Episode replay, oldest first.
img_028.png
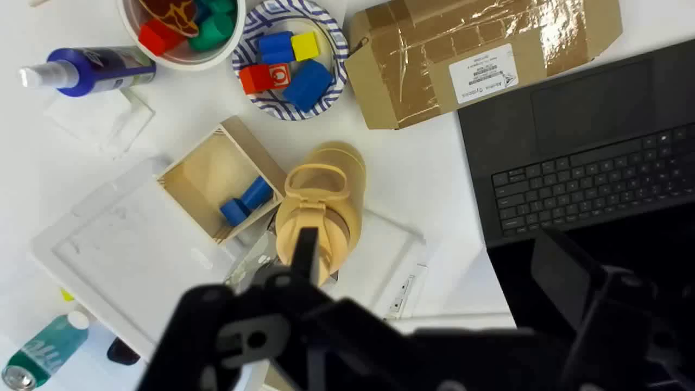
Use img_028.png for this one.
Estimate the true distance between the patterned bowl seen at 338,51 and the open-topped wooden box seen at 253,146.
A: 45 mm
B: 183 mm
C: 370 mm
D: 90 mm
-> B
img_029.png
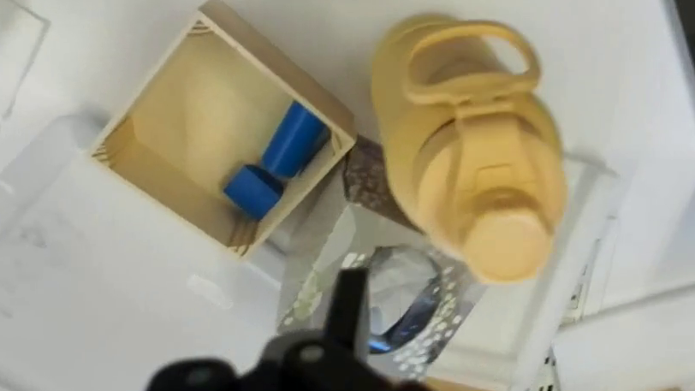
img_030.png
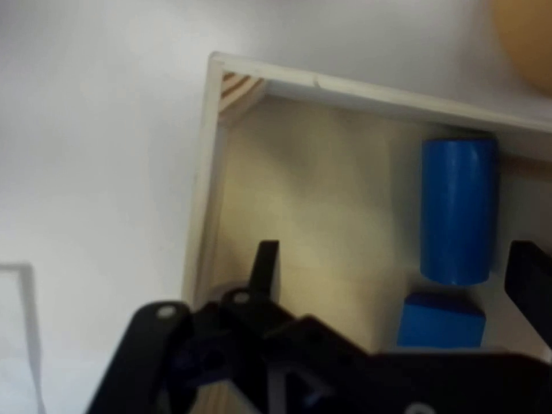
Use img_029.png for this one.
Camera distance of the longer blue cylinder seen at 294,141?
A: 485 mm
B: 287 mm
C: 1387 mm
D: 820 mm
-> A
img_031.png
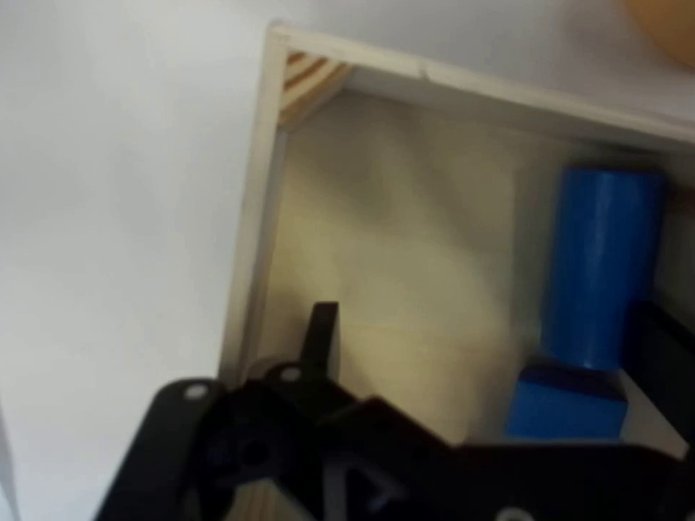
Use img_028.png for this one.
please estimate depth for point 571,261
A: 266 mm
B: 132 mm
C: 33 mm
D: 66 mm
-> B
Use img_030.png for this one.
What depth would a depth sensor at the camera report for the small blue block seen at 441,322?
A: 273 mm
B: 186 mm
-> B
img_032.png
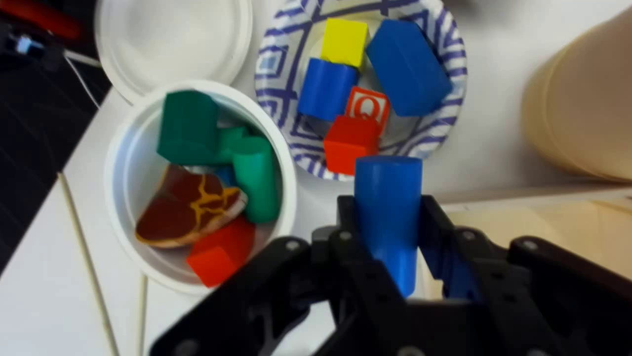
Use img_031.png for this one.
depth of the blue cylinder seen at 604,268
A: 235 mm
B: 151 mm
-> B
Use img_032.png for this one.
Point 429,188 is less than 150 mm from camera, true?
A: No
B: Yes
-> A
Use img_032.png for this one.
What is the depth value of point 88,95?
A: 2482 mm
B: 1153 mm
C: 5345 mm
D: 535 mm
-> B
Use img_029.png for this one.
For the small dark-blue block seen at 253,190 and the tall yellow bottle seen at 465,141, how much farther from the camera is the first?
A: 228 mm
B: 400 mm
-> A
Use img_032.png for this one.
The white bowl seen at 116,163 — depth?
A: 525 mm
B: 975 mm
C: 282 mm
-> C
